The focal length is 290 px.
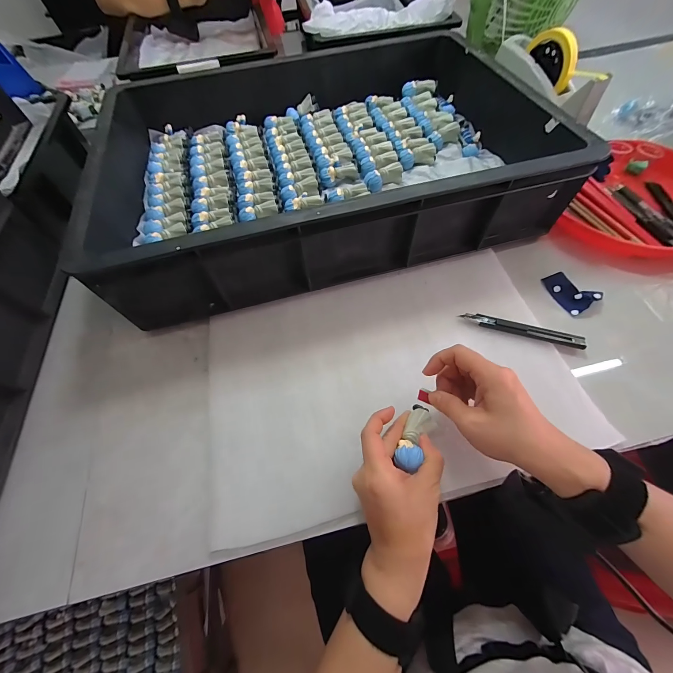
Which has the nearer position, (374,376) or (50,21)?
(374,376)

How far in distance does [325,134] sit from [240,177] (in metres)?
0.170

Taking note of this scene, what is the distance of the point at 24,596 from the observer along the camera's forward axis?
0.847 feet

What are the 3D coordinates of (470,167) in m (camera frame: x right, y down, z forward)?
(0.209, -0.265, 0.454)

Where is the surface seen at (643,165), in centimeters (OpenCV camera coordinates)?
(50.0, -27.9, 47.2)

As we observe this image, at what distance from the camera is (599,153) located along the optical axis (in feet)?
1.051

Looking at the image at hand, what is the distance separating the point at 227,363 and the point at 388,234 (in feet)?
0.826

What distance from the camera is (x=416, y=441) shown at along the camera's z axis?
0.272 m

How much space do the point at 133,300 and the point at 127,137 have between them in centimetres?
29.8

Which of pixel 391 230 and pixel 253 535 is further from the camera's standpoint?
pixel 391 230

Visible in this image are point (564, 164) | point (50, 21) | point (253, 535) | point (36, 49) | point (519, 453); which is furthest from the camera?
point (50, 21)

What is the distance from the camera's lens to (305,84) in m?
0.555

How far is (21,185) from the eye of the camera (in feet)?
1.290

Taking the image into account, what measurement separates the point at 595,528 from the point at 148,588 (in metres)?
0.935

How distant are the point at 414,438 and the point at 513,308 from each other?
22.1cm

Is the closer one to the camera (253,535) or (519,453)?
(519,453)

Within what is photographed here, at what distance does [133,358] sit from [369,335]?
0.982 ft

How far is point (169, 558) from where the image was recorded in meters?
0.262

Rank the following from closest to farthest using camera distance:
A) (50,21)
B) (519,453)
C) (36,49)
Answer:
(519,453), (36,49), (50,21)

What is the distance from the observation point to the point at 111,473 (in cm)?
30.1

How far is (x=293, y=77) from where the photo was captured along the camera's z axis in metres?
0.542

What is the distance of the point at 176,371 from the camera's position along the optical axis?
354mm

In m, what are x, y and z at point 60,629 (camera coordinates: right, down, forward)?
(-0.646, 0.684, 0.677)
